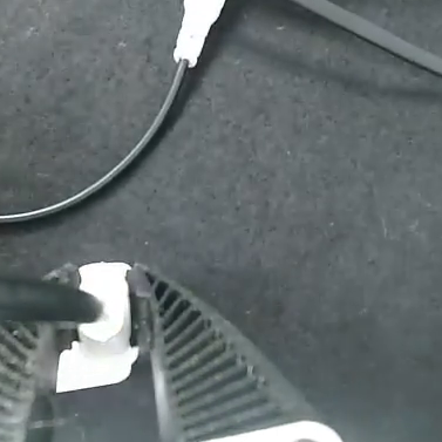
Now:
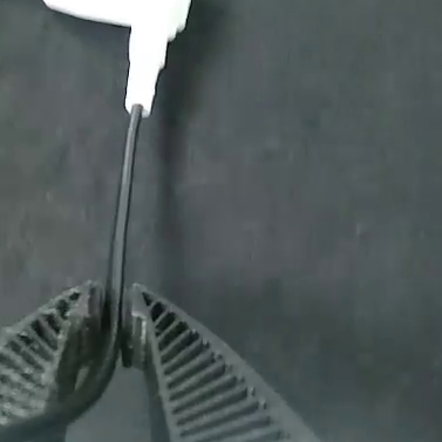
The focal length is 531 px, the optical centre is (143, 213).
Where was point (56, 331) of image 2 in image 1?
on the gripper
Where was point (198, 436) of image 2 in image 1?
on the gripper
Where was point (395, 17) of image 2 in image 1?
out of view
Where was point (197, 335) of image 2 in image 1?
on the gripper
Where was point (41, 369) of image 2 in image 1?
on the gripper
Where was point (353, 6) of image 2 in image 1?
out of view
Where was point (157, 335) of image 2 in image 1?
on the gripper
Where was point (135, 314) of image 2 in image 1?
on the gripper
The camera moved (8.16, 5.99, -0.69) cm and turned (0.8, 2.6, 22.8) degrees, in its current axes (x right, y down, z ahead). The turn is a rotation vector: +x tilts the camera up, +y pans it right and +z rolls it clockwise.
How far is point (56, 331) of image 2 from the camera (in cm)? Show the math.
Match in image 1: it moves with the camera, so can't triangulate
Depth by eye ≈ 11.1 cm
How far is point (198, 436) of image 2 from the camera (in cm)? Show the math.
Match in image 1: it moves with the camera, so can't triangulate
Depth by eye ≈ 8.4 cm
